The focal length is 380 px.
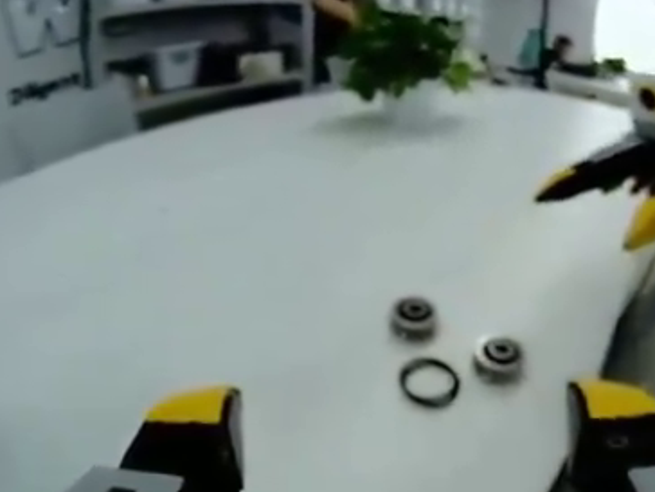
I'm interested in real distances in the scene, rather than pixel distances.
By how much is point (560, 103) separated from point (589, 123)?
0.333 metres

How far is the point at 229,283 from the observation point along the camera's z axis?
1.309 ft

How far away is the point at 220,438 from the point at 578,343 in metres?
0.316

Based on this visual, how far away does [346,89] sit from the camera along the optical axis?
0.913m

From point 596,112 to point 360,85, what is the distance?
3.255ft

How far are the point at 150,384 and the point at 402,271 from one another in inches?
10.84

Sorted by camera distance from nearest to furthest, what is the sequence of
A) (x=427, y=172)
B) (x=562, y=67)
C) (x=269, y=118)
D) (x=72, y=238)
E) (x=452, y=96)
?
(x=72, y=238) < (x=427, y=172) < (x=269, y=118) < (x=452, y=96) < (x=562, y=67)

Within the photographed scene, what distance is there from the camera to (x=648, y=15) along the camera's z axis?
2784mm

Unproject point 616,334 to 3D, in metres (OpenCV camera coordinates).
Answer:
(0.290, 0.100, 0.304)

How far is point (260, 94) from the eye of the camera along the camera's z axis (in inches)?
109.66

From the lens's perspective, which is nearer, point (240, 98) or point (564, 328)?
point (564, 328)

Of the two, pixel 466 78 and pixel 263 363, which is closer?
pixel 263 363

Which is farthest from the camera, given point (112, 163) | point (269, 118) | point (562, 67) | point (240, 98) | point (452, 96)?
point (562, 67)

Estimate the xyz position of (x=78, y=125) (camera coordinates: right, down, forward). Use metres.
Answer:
(-0.818, -0.350, 0.993)

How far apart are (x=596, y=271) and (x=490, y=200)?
0.207 metres

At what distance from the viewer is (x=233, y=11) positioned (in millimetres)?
2418

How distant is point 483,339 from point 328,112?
0.918 metres

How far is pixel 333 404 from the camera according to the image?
0.875ft

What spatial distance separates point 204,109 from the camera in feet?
8.438

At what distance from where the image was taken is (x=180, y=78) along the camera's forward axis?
2128mm

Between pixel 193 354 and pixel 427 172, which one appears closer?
pixel 193 354

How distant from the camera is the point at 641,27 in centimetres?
292.8

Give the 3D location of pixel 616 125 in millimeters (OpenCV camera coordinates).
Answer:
(983, -406, 993)
